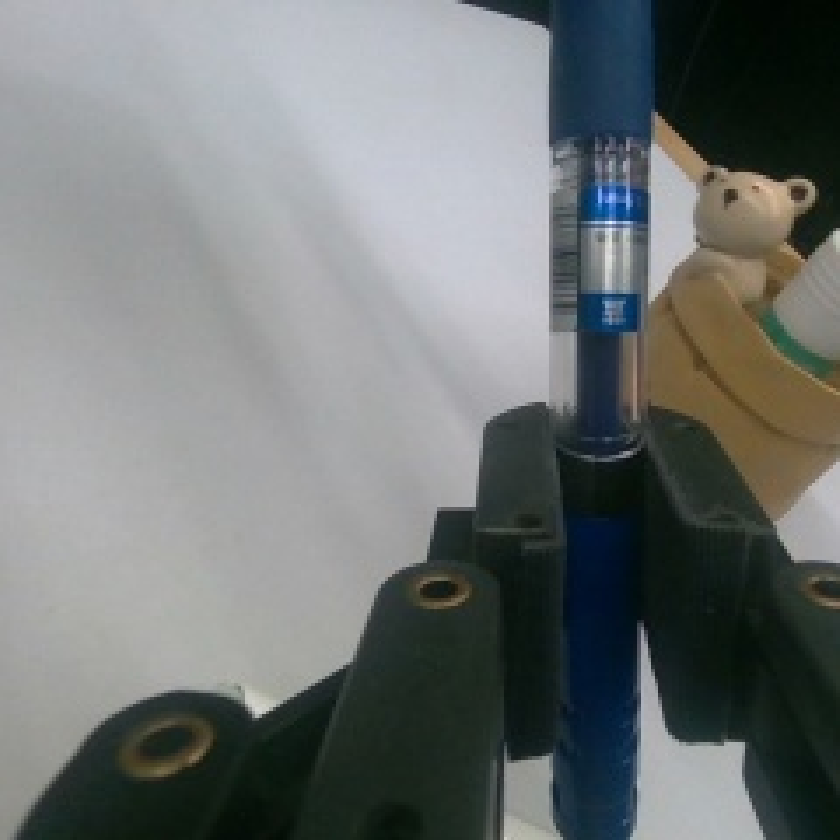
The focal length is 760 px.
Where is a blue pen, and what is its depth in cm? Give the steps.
Position in the image: (617, 152)
Endpoints: (554, 420), (642, 420)
Size in the image = 642 - 554 = 88 px
Physical size ≈ 1.0 cm
Depth = focal length × physical size / size in the image = 760 × 1.0 / 88 = 8.6 cm
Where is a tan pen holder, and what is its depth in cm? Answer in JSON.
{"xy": [785, 418], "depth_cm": 20.7}
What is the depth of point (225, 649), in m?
0.164
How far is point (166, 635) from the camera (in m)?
0.161
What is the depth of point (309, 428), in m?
0.217
